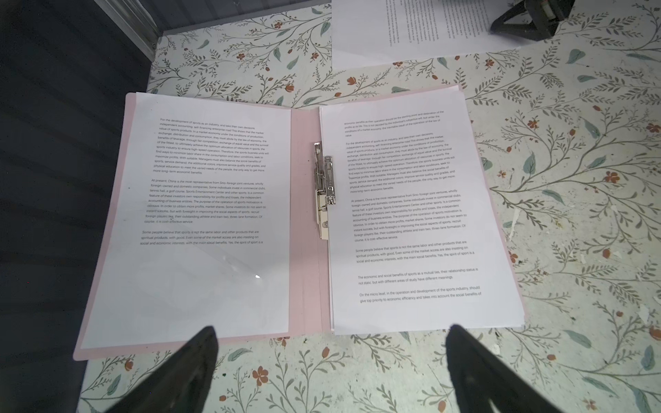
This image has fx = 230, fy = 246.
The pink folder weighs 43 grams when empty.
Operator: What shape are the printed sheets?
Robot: Rectangular
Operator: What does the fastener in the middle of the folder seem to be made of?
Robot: Metal
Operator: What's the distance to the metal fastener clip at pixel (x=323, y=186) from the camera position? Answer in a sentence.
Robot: I'd say 0.324 m.
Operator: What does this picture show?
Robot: An open pink folder holding printed pages lies on a surface with a floral pattern, with another printed sheet and a black object near the top edge.
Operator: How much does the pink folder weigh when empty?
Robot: The pink folder weighs 43 grams when empty.
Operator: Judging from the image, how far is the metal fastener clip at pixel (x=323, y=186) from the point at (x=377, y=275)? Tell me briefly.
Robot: Roughly 0.131 m in a straight line.
